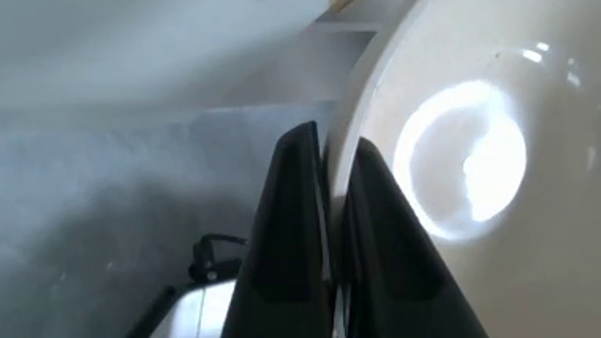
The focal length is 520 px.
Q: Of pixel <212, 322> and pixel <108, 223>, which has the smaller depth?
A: Pixel <212, 322> is closer to the camera.
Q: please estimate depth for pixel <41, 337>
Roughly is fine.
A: The depth is 0.68 m.
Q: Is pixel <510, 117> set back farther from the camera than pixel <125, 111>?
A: No
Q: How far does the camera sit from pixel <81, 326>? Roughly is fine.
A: Looks like 0.71 m.
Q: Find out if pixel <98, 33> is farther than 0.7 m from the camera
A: No
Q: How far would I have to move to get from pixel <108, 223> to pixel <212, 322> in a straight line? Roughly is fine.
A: 0.27 m
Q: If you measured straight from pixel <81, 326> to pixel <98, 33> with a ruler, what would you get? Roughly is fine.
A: roughly 0.51 m
